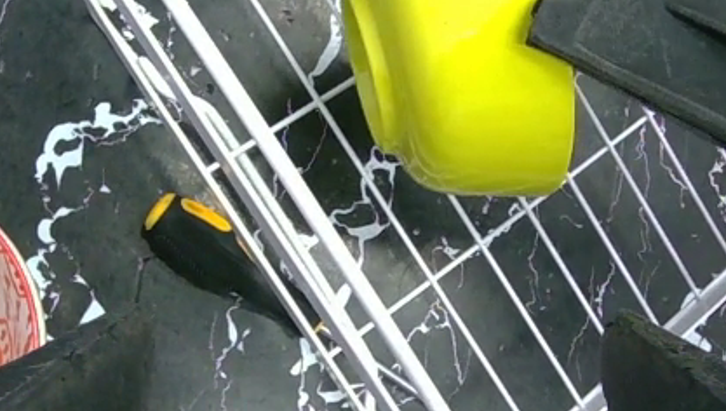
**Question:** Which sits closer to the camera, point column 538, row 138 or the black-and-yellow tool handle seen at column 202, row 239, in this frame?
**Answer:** Point column 538, row 138.

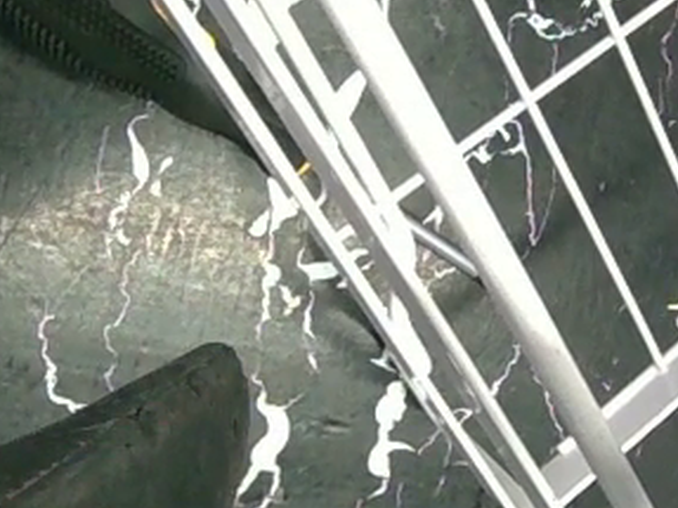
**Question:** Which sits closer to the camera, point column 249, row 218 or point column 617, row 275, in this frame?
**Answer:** Point column 249, row 218.

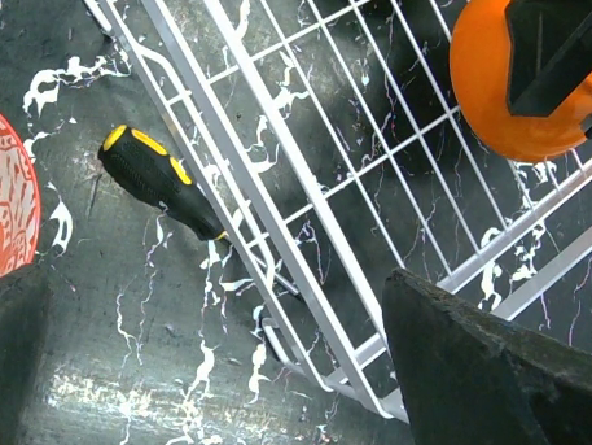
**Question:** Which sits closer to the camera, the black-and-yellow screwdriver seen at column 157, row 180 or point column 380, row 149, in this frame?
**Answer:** The black-and-yellow screwdriver seen at column 157, row 180.

